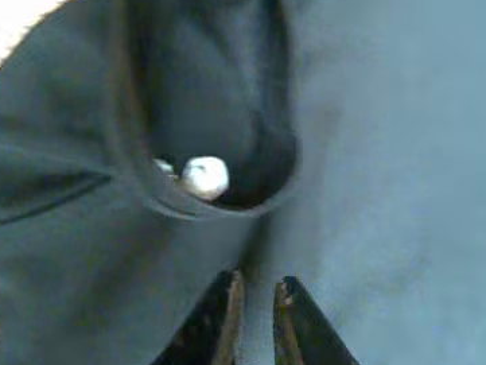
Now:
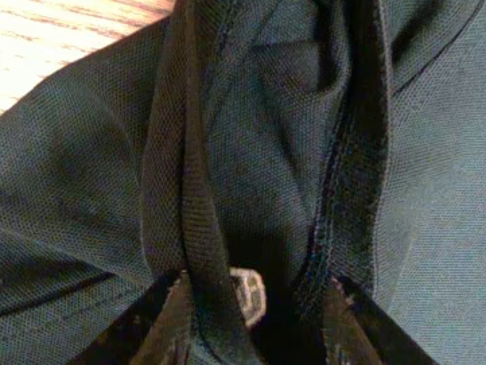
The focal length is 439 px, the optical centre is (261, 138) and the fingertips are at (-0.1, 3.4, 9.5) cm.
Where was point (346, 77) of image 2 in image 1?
out of view
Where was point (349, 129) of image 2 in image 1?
[269, 31]
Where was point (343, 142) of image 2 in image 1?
[264, 40]
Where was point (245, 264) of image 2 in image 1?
[206, 153]
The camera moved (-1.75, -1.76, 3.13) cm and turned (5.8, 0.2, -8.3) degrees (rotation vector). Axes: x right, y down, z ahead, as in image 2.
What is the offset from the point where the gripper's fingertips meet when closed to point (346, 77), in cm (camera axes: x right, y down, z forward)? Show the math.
Same point in image 1: out of view, so can't triangulate
Depth ≈ 11.4 cm
Right of the camera = (x - centre x) * depth / focal length = (346 - 261) * 11.4 / 439 = 2.2 cm
Down from the camera = (y - centre y) * depth / focal length = (77 - 138) * 11.4 / 439 = -1.6 cm
From the fingertips = (right, down, depth) - fingertips = (2.2, -1.6, 11.4) - (-0.1, 3.4, 9.5) = (2.3, -5.0, 1.9) cm
Between the fingers? no
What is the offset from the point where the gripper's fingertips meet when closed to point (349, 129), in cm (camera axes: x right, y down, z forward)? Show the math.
Same point in image 1: (269, 31)
Lens distortion: small
Without the rotation = (269, 31) rotated by (-5.8, -0.2, 8.3) degrees = (279, 79)
Parallax in x = 279 - 349 = -70 px
Pixels from centre = 279 - 261 = 18 px
Depth = (focal length * move right - pixels from centre * move ahead) / parallax = (439 * (-1.75) - 18 * 3.13) / (-70) = (-768.25 - 56.34) / (-70) = -824.59 / (-70) = 11.8 cm
Right of the camera = (x - centre x) * depth / focal length = (349 - 261) * 11.8 / 439 = 2.4 cm
Down from the camera = (y - centre y) * depth / focal length = (129 - 138) * 11.8 / 439 = -0.2 cm
From the fingertips = (right, down, depth) - fingertips = (2.4, -0.2, 11.8) - (-0.1, 3.4, 9.5) = (2.5, -3.6, 2.3) cm
Between the fingers? no
